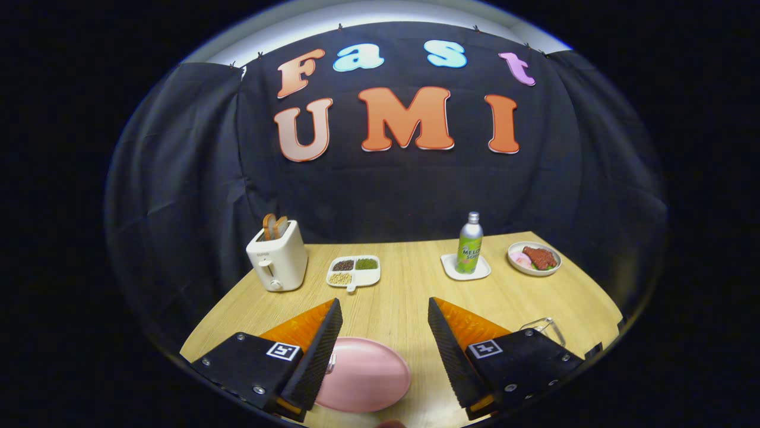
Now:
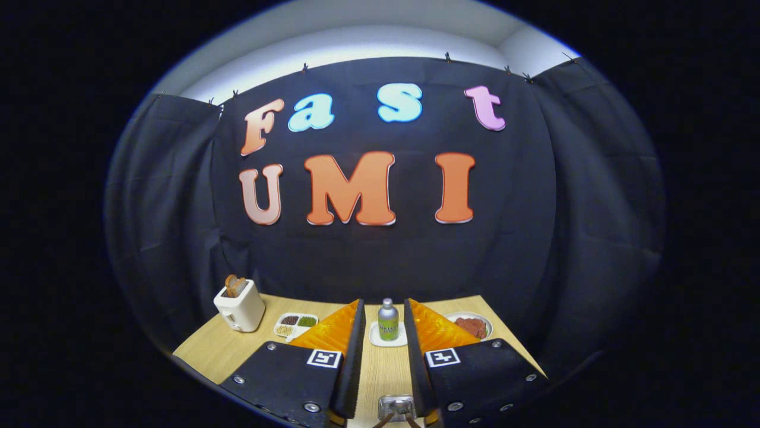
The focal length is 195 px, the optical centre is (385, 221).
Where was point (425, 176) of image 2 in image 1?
[476, 111]
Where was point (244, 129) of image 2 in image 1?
[279, 77]
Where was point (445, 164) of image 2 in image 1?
[493, 103]
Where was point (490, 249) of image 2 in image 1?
[535, 187]
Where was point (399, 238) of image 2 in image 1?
[456, 165]
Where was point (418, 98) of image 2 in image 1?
[461, 53]
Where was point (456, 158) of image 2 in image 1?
[502, 99]
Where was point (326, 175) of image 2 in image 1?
[383, 104]
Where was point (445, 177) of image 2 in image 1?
[494, 113]
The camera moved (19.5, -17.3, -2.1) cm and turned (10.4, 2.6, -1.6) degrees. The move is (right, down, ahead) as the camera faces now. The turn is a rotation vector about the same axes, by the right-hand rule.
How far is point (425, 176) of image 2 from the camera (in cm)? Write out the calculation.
Match in image 1: (476, 111)
Lens distortion: too large to triangulate
Estimated depth ≈ 70.2 cm
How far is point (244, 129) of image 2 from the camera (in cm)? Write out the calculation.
Match in image 1: (279, 77)
Lens distortion: too large to triangulate
Estimated depth ≈ 68.1 cm
